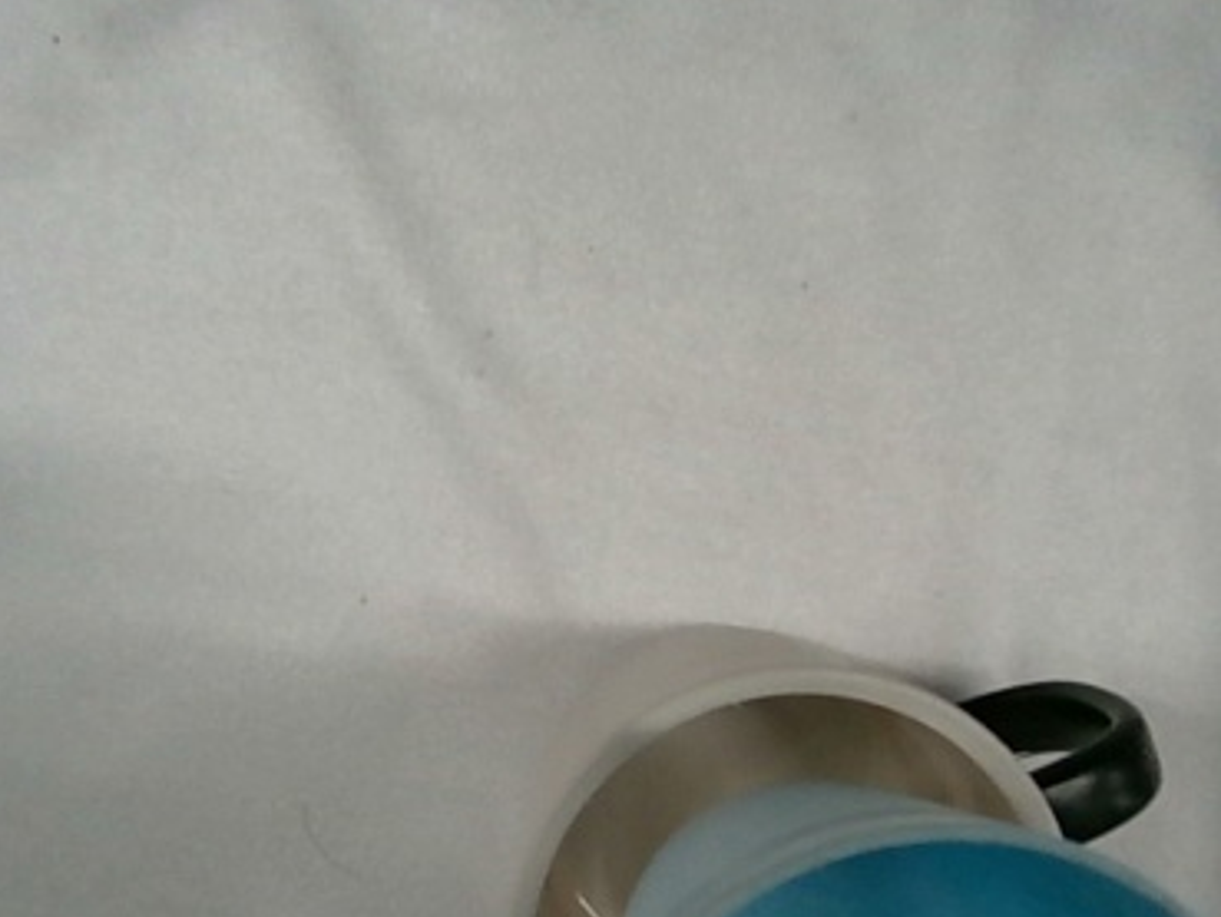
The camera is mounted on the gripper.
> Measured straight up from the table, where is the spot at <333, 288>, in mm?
0 millimeters
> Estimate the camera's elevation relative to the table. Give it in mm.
283 millimeters
